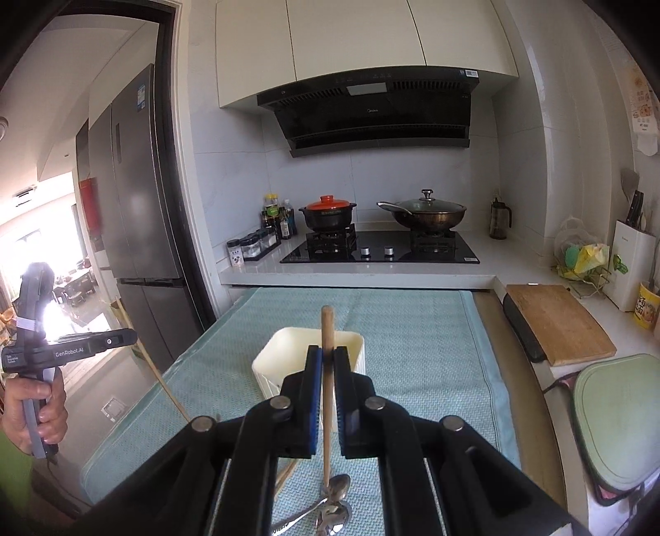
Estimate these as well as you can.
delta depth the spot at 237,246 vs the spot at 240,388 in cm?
50.6cm
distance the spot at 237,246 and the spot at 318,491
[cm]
92.2cm
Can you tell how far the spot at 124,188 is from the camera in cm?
90.2cm
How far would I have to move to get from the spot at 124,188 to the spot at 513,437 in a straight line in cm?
164.0cm
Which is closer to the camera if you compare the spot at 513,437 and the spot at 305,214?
the spot at 513,437
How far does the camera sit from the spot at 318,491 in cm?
27.9cm
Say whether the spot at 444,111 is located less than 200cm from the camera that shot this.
yes
